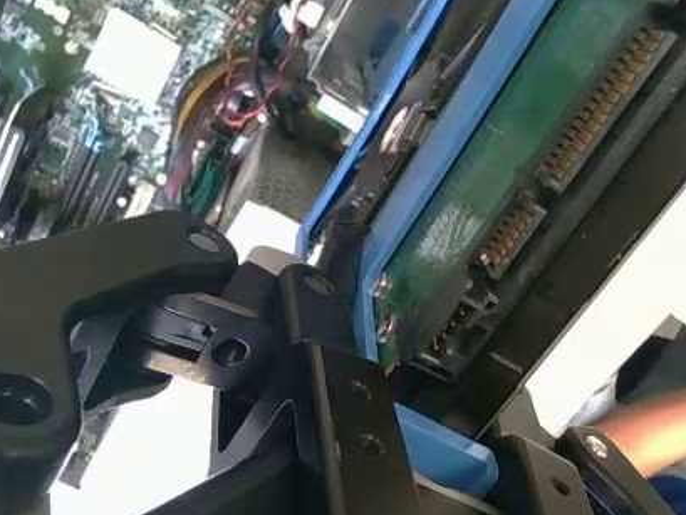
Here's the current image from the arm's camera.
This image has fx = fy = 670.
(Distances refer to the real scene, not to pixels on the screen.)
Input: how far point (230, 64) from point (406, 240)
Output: 26.9 cm
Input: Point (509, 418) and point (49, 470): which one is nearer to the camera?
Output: Point (49, 470)
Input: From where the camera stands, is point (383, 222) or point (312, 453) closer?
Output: Point (312, 453)
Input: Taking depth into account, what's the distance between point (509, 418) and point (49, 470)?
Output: 7.9 cm
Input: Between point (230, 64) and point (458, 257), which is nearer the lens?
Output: Point (458, 257)
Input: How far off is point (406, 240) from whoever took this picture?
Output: 13.3 cm
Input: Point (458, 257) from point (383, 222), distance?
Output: 3.5 cm
